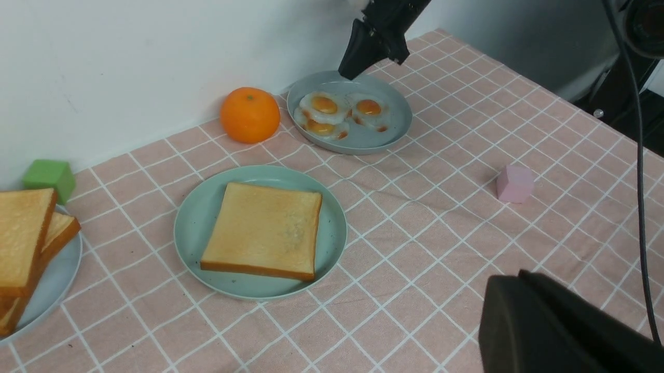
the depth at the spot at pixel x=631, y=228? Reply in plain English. Along the camera's viewing axis, the spot at pixel x=631, y=228 is 65.6 centimetres out.
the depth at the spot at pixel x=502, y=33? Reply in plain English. Along the camera's viewing axis, the spot at pixel x=502, y=33 is 113.4 centimetres out.
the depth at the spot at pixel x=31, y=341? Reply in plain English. Along the camera's viewing axis, the spot at pixel x=31, y=341 is 43.1 centimetres out.
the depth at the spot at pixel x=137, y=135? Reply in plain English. Along the camera's viewing axis, the spot at pixel x=137, y=135 is 60.7 centimetres out.
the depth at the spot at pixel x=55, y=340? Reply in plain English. Along the camera's viewing axis, the spot at pixel x=55, y=340 is 43.5 centimetres out.
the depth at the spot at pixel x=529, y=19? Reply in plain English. Along the camera's viewing axis, the spot at pixel x=529, y=19 is 116.9 centimetres out.
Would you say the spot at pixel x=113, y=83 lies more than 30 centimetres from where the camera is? Yes.
